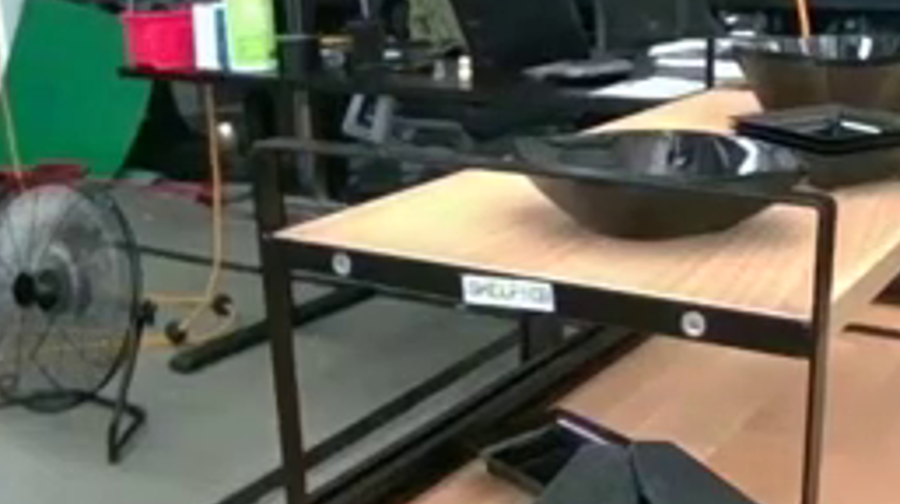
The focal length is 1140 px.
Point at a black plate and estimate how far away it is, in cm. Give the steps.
Position in the image: (621, 208)
Opposite edges: (534, 183), (796, 183)
Apparent span = 796 − 534 = 262 px
Actual span ≈ 9.2 cm
Distance from the camera = focal length × actual span ÷ apparent span = 1140 × 9.2 ÷ 262 = 40.0 cm
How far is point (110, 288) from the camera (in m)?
2.787
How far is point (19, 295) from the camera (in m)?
2.792
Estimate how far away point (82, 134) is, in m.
5.099
